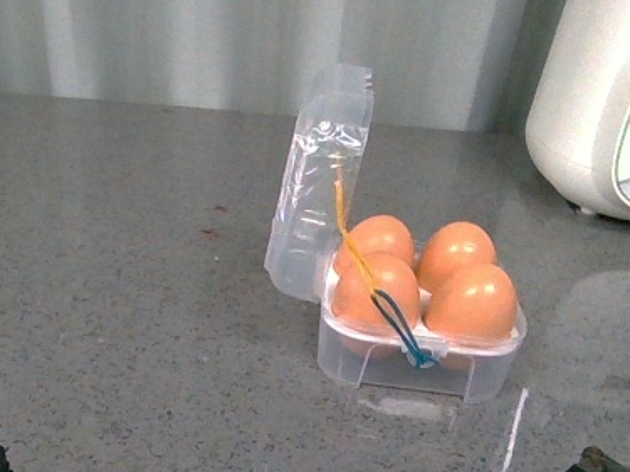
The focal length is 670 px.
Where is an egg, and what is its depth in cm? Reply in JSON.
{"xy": [474, 303], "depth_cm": 31.2}
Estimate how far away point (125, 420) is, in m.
0.307
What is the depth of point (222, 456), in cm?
29.1
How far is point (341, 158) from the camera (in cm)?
28.4
